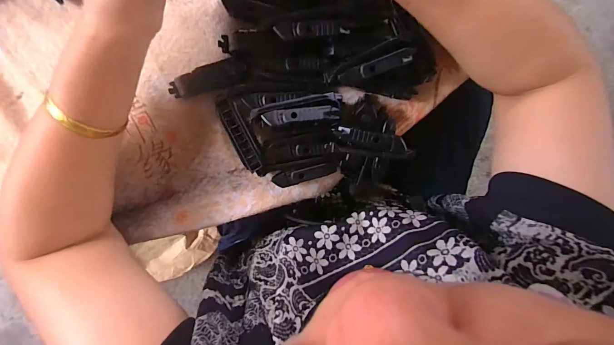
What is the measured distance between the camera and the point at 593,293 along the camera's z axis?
198 mm

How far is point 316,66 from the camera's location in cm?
27.9

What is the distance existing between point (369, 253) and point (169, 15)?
29.4cm

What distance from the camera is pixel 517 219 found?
24.7cm

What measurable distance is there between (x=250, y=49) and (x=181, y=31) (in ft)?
0.230

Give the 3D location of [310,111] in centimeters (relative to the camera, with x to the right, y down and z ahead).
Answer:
(0.3, -5.2, 26.5)

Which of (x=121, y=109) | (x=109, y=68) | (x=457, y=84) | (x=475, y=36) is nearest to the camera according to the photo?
(x=109, y=68)

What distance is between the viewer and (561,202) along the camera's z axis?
24.7cm

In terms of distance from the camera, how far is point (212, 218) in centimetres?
32.2

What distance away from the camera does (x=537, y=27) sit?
0.252 metres

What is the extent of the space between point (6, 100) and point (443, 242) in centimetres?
41.7

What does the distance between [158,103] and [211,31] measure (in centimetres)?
8.5

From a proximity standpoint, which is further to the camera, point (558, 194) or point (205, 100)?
point (205, 100)

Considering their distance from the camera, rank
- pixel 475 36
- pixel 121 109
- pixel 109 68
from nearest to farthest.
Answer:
pixel 109 68 < pixel 121 109 < pixel 475 36

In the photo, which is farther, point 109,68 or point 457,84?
point 457,84

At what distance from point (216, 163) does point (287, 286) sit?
0.457 ft

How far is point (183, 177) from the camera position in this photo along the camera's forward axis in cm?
31.4

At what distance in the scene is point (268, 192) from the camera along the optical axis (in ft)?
1.054

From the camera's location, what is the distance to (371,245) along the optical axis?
0.313 metres

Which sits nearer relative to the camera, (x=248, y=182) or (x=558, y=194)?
(x=558, y=194)

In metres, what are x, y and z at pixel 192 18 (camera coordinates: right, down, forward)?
(-0.105, -0.141, 0.284)

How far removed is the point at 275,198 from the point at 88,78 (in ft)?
0.609

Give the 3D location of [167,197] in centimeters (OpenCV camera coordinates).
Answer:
(-14.2, 2.5, 31.6)
